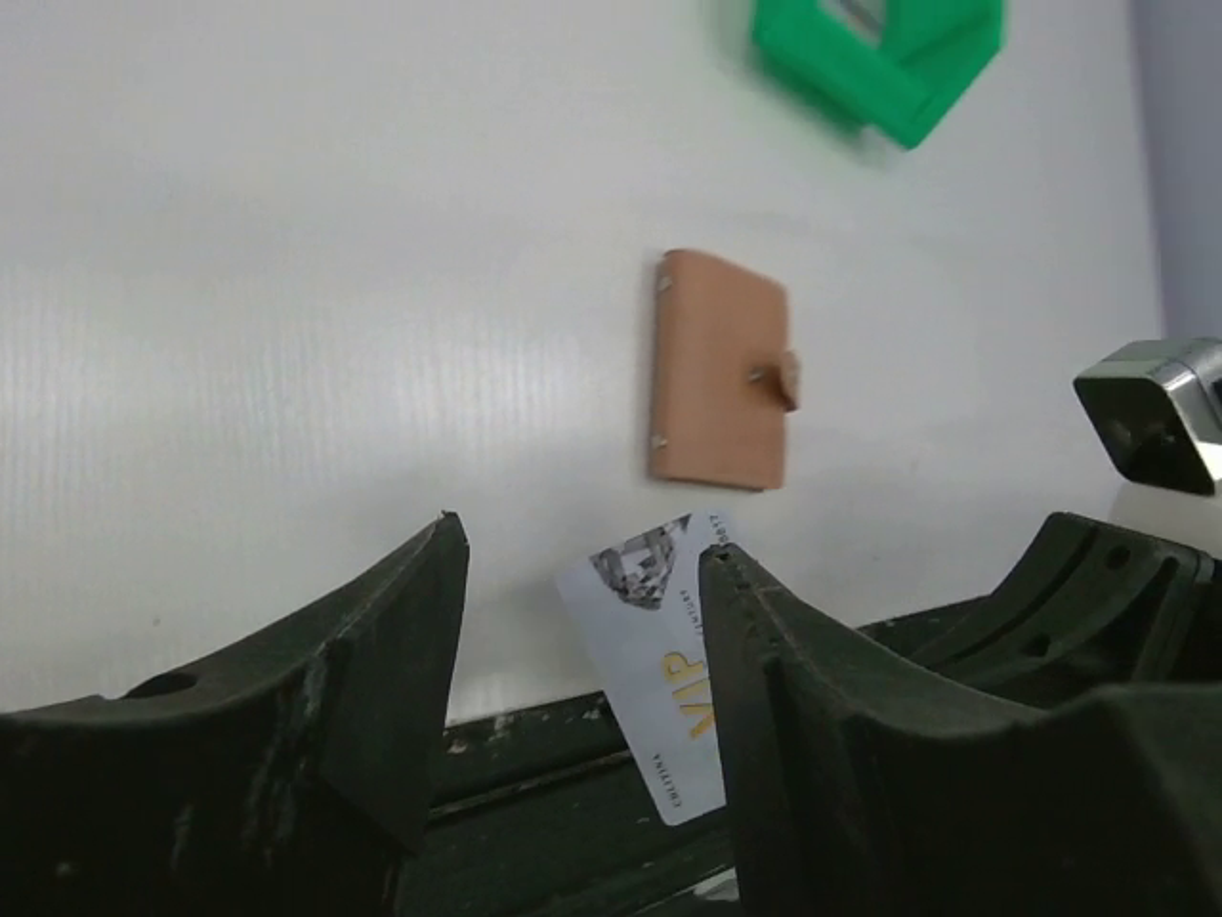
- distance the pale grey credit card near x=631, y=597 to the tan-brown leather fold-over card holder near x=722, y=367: 16.4 cm.
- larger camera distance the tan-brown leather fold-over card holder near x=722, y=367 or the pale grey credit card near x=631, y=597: The tan-brown leather fold-over card holder.
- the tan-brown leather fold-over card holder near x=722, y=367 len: 10.5 cm.
